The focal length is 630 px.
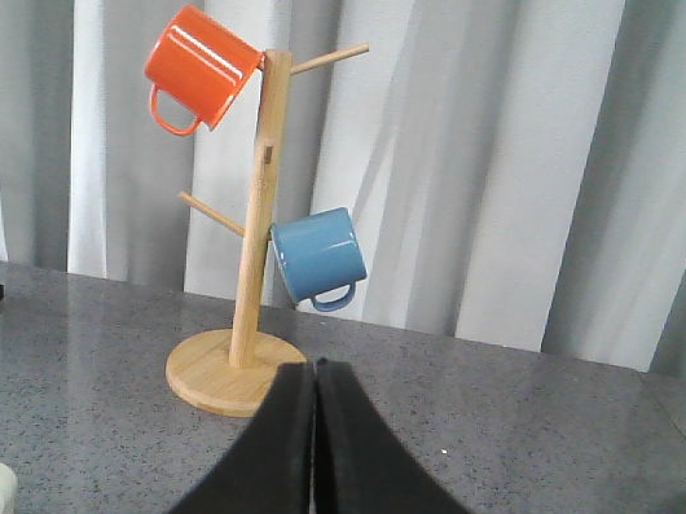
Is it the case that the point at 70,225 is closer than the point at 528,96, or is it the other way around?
the point at 528,96

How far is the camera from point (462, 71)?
2.082 feet

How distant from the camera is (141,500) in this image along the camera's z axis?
42.4cm

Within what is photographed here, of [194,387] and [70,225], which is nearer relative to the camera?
[194,387]

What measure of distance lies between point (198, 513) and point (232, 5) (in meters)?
0.613

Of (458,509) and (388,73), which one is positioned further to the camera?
(388,73)

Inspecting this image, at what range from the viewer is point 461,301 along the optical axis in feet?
2.351

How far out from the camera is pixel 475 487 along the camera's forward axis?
0.492 m

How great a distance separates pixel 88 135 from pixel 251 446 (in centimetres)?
64.0

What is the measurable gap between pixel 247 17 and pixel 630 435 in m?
0.527

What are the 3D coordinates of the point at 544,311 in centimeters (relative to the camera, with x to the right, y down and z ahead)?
(22.0, 6.0, 70.5)

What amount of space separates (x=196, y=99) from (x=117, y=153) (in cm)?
23.5

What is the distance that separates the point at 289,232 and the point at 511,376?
294mm

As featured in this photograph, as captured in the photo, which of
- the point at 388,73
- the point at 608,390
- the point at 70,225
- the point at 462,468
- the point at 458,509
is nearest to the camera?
the point at 458,509

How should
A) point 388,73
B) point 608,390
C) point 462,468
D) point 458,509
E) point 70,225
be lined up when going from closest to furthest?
1. point 458,509
2. point 462,468
3. point 388,73
4. point 608,390
5. point 70,225

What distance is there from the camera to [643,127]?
0.631 meters

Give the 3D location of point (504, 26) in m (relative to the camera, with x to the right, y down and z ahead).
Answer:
(0.157, -0.225, 0.629)

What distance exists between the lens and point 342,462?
80 mm

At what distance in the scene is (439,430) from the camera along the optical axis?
0.552m

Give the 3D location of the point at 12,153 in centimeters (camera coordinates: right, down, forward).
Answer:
(-35.8, -11.2, 68.0)

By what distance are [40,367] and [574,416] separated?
19.10 inches

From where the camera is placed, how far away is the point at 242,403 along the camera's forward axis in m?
0.523

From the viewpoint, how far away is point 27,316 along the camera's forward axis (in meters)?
0.616
